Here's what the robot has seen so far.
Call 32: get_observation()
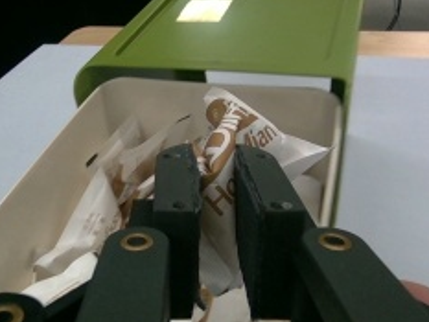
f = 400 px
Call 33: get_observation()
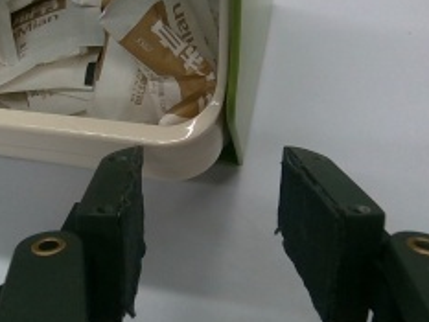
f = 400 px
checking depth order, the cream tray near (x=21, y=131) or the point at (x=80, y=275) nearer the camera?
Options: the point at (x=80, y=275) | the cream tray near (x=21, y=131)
the point at (x=80, y=275)
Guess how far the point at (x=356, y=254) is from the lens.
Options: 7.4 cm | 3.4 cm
7.4 cm
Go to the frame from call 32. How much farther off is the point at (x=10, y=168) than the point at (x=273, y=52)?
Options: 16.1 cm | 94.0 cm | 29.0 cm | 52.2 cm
16.1 cm
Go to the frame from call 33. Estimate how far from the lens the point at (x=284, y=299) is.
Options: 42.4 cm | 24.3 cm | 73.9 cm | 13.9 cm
13.9 cm
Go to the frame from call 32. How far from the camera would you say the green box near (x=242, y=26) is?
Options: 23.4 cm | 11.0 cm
23.4 cm
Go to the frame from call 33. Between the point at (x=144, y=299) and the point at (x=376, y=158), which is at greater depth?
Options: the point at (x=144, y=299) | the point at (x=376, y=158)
the point at (x=376, y=158)
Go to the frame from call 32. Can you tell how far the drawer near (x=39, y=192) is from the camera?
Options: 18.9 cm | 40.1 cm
18.9 cm
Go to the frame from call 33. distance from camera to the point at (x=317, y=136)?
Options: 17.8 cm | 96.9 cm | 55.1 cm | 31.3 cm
17.8 cm
